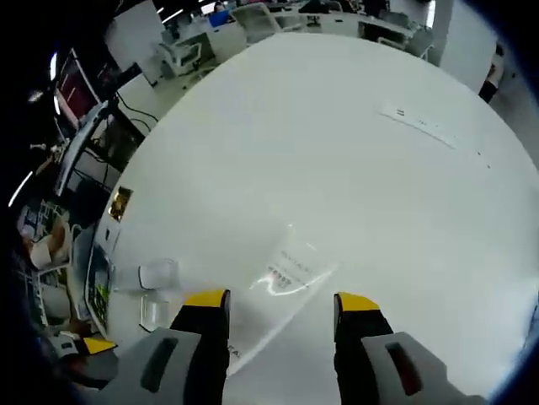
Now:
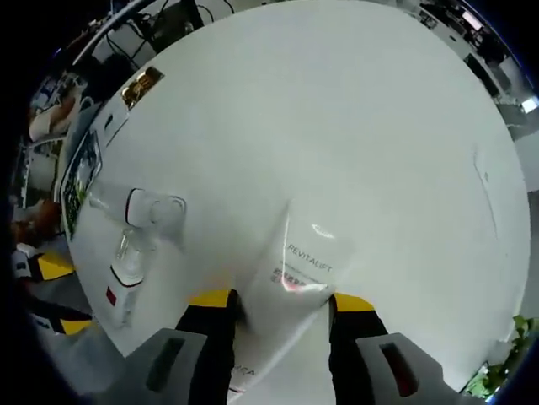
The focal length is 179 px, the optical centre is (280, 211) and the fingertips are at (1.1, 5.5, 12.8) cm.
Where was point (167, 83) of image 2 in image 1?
[140, 192]
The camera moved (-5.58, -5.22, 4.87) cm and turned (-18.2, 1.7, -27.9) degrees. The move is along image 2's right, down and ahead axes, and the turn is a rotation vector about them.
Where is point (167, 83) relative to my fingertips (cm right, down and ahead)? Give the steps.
Match in image 1: (140, 192)
Lens distortion: too large to triangulate
Depth ≈ 13.8 cm
Right of the camera ≈ -13.6 cm
Down from the camera ≈ -15.3 cm
From the fingertips = (right, down, depth) - fingertips = (-13.6, -15.3, 13.8) - (1.1, 5.5, 12.8) = (-14.7, -20.8, 1.0) cm
Would the fingertips close on that exact spot? no
